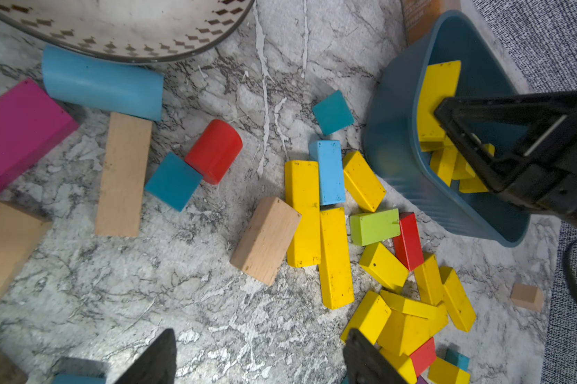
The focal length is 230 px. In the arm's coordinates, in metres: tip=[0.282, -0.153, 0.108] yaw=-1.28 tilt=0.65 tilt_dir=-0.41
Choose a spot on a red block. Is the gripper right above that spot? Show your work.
Red block: pixel (211, 156)
Where the gripper would land: (203, 278)
Error right in the picture ≈ 0.001 m
Error up in the picture ≈ 0.085 m
Picture right, in the arm's axes = (cos(yaw), sin(yaw)) = (cos(-1.28), sin(-1.28)) = (0.287, -0.958)
Picture up, in the arm's axes = (-sin(yaw), cos(yaw)) = (0.958, 0.287)
Move = error right × picture right + error up × picture up = 0.001 × (0.287, -0.958) + 0.085 × (0.958, 0.287) = (0.082, 0.023) m
New position = tip + move = (0.282, -0.153) + (0.082, 0.023) = (0.364, -0.130) m
Distance to move = √(0.082² + 0.023²) = 0.085 m
Lined up (within 0.02 m)? 0.085 ≥ 0.02, so no
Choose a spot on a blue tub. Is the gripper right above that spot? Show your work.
Blue tub: pixel (476, 215)
Where the gripper would land: (203, 278)
Error right in the picture ≈ 0.255 m
Error up in the picture ≈ 0.045 m
Picture right, in the arm's axes = (cos(yaw), sin(yaw)) = (cos(-1.28), sin(-1.28)) = (0.287, -0.958)
Picture up, in the arm's axes = (-sin(yaw), cos(yaw)) = (0.958, 0.287)
Move = error right × picture right + error up × picture up = 0.255 × (0.287, -0.958) + 0.045 × (0.958, 0.287) = (0.116, -0.231) m
New position = tip + move = (0.282, -0.153) + (0.116, -0.231) = (0.398, -0.384) m
Distance to move = √(0.116² + (-0.231)²) = 0.258 m
Lined up (within 0.02 m)? 0.258 ≥ 0.02, so no
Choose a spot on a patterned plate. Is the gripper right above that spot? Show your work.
Patterned plate: pixel (121, 29)
Where the gripper would land: (203, 278)
Error right in the picture ≈ -0.055 m
Error up in the picture ≈ 0.162 m
Picture right, in the arm's axes = (cos(yaw), sin(yaw)) = (cos(-1.28), sin(-1.28)) = (0.287, -0.958)
Picture up, in the arm's axes = (-sin(yaw), cos(yaw)) = (0.958, 0.287)
Move = error right × picture right + error up × picture up = -0.055 × (0.287, -0.958) + 0.162 × (0.958, 0.287) = (0.139, 0.099) m
New position = tip + move = (0.282, -0.153) + (0.139, 0.099) = (0.421, -0.054) m
Distance to move = √(0.139² + 0.099²) = 0.171 m
Lined up (within 0.02 m)? 0.171 ≥ 0.02, so no
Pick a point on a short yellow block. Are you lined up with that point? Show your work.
Short yellow block: pixel (336, 264)
Where the gripper would land: (203, 278)
Error right in the picture ≈ 0.123 m
Error up in the picture ≈ 0.002 m
Picture right, in the arm's axes = (cos(yaw), sin(yaw)) = (cos(-1.28), sin(-1.28)) = (0.287, -0.958)
Picture up, in the arm's axes = (-sin(yaw), cos(yaw)) = (0.958, 0.287)
Move = error right × picture right + error up × picture up = 0.123 × (0.287, -0.958) + 0.002 × (0.958, 0.287) = (0.037, -0.117) m
New position = tip + move = (0.282, -0.153) + (0.037, -0.117) = (0.319, -0.270) m
Distance to move = √(0.037² + (-0.117)²) = 0.123 m
Lined up (within 0.02 m)? 0.123 ≥ 0.02, so no
